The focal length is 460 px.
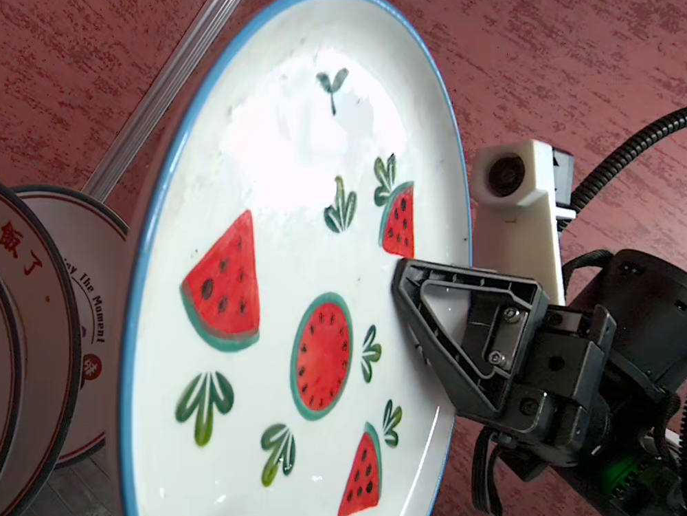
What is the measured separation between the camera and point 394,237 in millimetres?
207

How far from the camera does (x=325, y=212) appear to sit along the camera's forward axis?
16.1 centimetres

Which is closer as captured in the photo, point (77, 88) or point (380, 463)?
point (380, 463)

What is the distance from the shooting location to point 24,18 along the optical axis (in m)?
0.50

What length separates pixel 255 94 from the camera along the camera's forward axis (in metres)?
0.12

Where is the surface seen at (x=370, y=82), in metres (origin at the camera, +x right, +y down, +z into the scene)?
(0.007, -0.056, 0.171)

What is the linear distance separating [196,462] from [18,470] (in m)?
0.14

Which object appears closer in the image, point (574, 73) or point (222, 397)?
point (222, 397)

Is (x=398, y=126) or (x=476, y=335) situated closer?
(x=398, y=126)

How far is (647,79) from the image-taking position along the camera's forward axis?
77.2 cm

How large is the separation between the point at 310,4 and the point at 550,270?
0.640 feet

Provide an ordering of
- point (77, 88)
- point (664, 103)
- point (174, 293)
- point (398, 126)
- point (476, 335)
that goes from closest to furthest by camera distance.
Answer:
point (174, 293) < point (398, 126) < point (476, 335) < point (77, 88) < point (664, 103)

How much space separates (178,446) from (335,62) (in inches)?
4.52

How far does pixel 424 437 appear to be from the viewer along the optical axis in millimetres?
237

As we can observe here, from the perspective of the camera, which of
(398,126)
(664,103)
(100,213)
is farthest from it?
(664,103)

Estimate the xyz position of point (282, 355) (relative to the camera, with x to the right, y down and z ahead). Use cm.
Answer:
(-2.0, 2.9, 14.4)

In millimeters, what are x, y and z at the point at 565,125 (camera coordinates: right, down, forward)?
(297, -171, 774)

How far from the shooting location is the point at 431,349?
0.22m

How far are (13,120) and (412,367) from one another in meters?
0.63

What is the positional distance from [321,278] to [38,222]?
0.15 metres

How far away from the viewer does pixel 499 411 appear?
229 mm

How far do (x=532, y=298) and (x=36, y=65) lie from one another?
63.6 centimetres

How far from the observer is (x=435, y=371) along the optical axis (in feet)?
0.80
